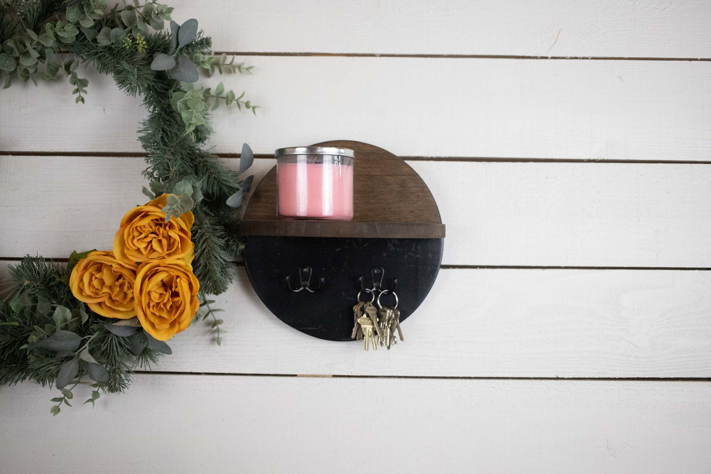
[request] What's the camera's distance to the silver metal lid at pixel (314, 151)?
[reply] 72.9 centimeters
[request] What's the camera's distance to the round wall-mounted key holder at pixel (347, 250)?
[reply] 83.2 centimeters
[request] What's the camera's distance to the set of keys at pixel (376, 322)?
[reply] 79.9 centimeters
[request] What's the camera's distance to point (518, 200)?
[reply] 86.0 centimeters
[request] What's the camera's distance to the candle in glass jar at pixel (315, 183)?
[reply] 72.7 centimeters
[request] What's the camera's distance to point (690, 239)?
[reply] 85.8 centimeters
